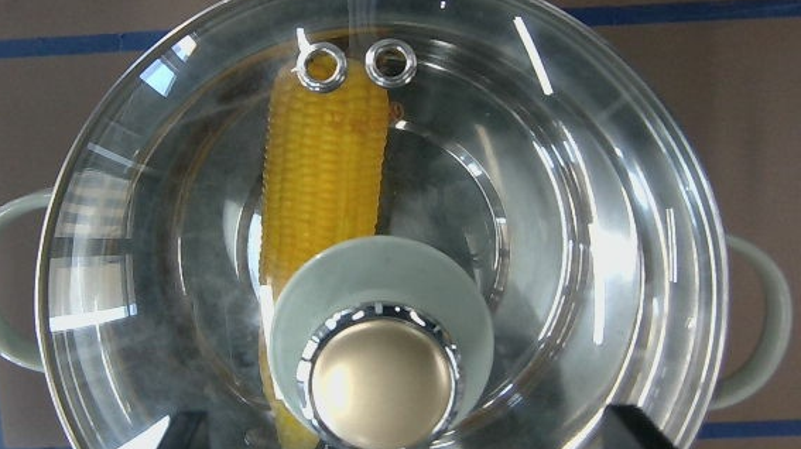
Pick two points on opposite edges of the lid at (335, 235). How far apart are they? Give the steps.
True span ≈ 23.0 cm
Endpoints: (44, 235), (721, 235)
Span in the image = 721 - 44 = 677 px
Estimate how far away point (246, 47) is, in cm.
22.5
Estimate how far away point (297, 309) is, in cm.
19.3
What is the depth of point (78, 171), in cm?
22.4
